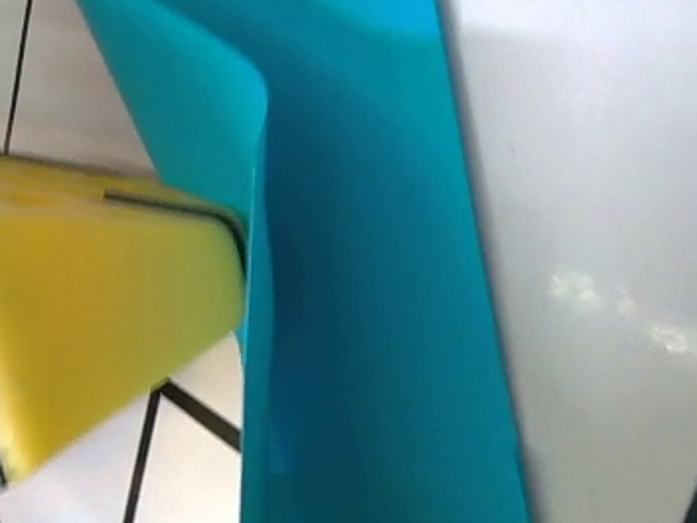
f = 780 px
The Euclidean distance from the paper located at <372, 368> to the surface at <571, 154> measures 1.5 inches.
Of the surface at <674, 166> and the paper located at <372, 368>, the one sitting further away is the paper located at <372, 368>.
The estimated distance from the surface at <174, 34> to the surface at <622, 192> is 3.0 inches.
